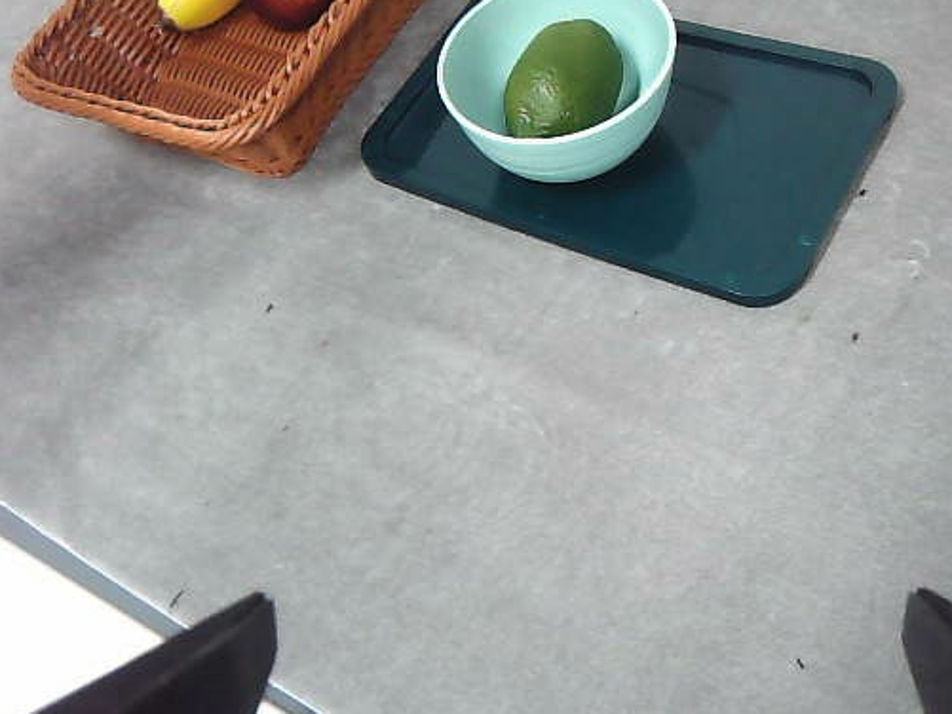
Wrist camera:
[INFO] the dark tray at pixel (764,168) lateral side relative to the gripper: right
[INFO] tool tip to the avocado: 35 cm
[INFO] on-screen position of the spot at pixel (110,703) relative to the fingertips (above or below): below
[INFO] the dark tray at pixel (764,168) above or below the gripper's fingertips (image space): above
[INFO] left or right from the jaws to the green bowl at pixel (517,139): left
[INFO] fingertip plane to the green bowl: 32 cm
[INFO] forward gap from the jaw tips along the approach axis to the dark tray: 36 cm
